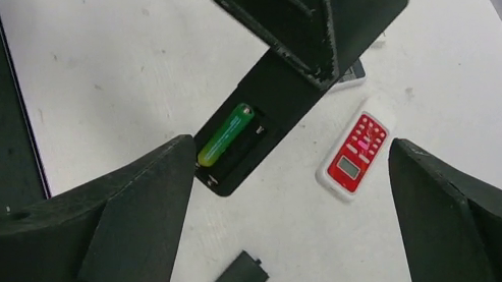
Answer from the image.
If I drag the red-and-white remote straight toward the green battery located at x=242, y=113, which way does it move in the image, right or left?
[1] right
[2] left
[2]

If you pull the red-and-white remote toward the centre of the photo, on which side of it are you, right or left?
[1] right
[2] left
[2]

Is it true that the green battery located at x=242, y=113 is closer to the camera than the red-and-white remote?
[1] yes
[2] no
[1]

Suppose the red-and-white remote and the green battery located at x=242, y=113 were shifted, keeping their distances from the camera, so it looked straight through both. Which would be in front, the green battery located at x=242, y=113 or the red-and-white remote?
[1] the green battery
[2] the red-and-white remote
[1]

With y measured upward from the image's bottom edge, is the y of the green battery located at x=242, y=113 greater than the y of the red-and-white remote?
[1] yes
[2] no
[1]

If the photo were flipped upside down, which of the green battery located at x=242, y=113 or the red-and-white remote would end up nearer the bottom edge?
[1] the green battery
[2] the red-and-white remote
[1]

